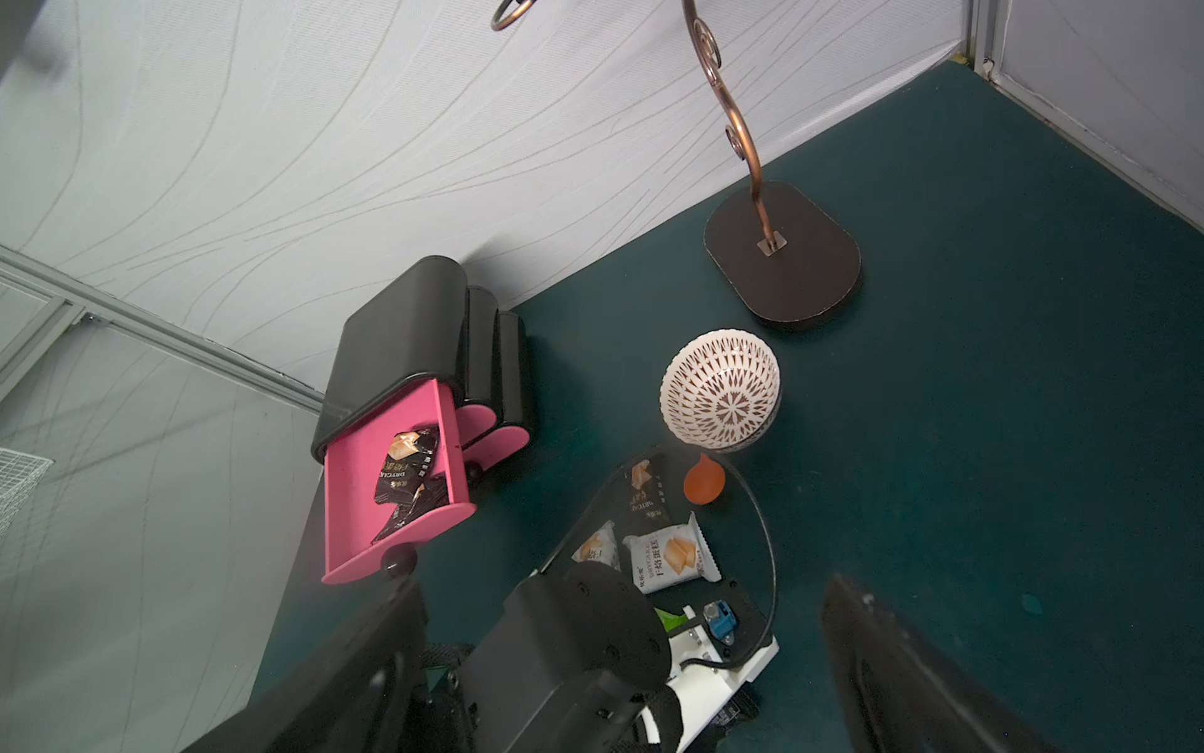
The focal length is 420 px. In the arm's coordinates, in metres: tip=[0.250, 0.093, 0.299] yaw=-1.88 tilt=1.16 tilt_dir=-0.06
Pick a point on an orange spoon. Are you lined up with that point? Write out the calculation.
Orange spoon: pixel (704, 479)
Spot straight below the gripper: (820, 674)
Error right in the picture ~ -0.065 m
Error up in the picture ~ 0.146 m
Picture right, in the arm's axes = (cos(yaw), sin(yaw)) = (cos(-1.88), sin(-1.88)) = (-0.304, -0.953)
Picture up, in the arm's axes = (-sin(yaw), cos(yaw)) = (0.953, -0.304)
Move = error right * picture right + error up * picture up = -0.065 * (-0.304, -0.953) + 0.146 * (0.953, -0.304) = (0.159, 0.018) m
New position = tip + move = (0.250, 0.093) + (0.159, 0.018) = (0.409, 0.111) m
Distance to move = sqrt(0.159**2 + 0.018**2) = 0.160 m
Lined up (within 0.02 m)? 0.160 >= 0.02, so no
